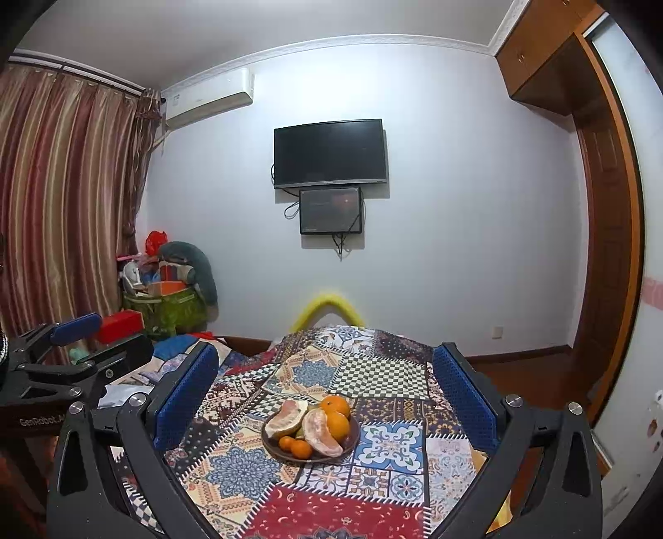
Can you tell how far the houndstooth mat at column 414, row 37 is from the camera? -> I don't see the houndstooth mat anywhere in the frame.
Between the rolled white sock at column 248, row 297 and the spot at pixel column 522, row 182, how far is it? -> I can't find the rolled white sock in this picture.
Point to the table. -> column 385, row 373
What distance separates the pomelo at column 321, row 431 from the camera? -> roughly 1.3 ft
Point to the yellow foam arch, then give the depth in feet. -> column 330, row 307, 5.6 ft
Less than 2 ft from the camera: is that where the plate is? -> yes
